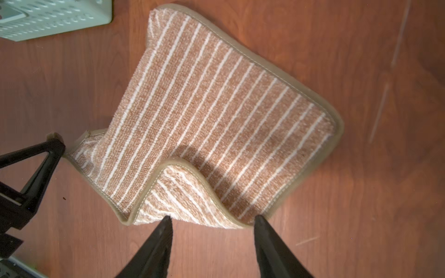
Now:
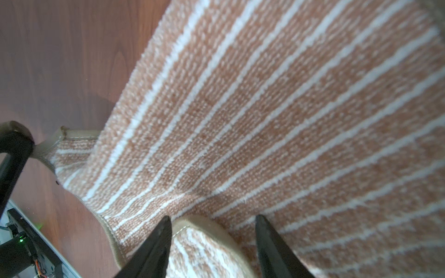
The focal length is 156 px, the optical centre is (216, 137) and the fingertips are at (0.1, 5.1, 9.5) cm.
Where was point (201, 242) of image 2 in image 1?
[172, 175]
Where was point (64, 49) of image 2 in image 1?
[81, 93]
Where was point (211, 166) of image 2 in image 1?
[173, 127]
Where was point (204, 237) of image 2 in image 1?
[172, 168]
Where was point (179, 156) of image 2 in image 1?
[155, 121]
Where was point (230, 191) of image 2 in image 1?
[186, 138]
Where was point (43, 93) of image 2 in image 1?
[61, 126]
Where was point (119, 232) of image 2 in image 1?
[121, 204]
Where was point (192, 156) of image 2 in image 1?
[162, 121]
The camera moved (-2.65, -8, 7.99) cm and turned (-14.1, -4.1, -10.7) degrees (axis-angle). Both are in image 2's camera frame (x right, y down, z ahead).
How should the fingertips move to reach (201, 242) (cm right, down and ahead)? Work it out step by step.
Match in image 1: (172, 175)
Lens distortion: small
Corrected for the turn = (172, 175) rotated by (14.1, 4.1, 10.7) degrees = (182, 128)
Parallax in y = 128 − 242 = -114 px
Pixels from centre = 128 − 137 = -9 px
Depth = (focal length × move down − pixels from centre × move ahead) / parallax = (156 × (-8) − (-9) × 7.99) / (-114) = (-1248 − (-71.91)) / (-114) = -1176.09 / (-114) = 10.3 cm
Right of the camera ≈ -1.0 cm
Down from the camera ≈ 6.5 cm
From the fingertips = (right, down, depth) − fingertips = (-1.0, 6.5, 10.3) − (0.1, 5.1, 9.5) = (-1.1, 1.4, 0.8) cm
If I closed now, would that point be between the fingertips? maybe
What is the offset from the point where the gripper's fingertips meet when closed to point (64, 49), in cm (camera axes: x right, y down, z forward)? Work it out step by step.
Match in image 1: (81, 93)
Lens distortion: small
Corrected for the turn = (81, 93) rotated by (14.1, 4.1, 10.7) degrees = (99, 26)
Parallax in x = 99 − 64 = 35 px
Pixels from centre = 99 − 216 = -117 px
Depth = (focal length × move right − pixels from centre × move ahead) / parallax = (156 × (-2.65) − (-117) × 7.99) / 35 = (-413.4 − (-934.83)) / 35 = 521.43 / 35 = 14.9 cm
Right of the camera ≈ -14.5 cm
Down from the camera ≈ -7.8 cm
From the fingertips = (right, down, depth) − fingertips = (-14.5, -7.8, 14.9) − (0.1, 5.1, 9.5) = (-14.6, -12.9, 5.4) cm
If I closed now, would that point be between the fingertips? no
